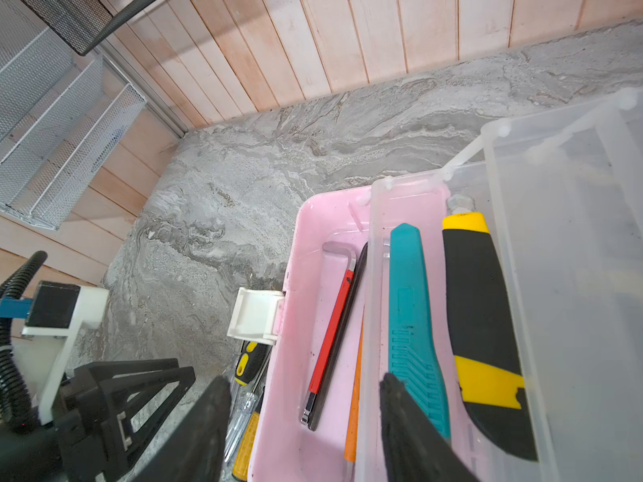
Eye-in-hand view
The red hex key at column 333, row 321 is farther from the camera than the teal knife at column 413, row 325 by 10.6 cm.
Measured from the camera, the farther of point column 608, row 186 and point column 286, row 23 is point column 286, row 23.
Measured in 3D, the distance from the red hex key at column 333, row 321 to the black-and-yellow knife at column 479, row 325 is 15.5 cm.
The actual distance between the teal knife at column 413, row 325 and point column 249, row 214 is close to 33.8 cm.
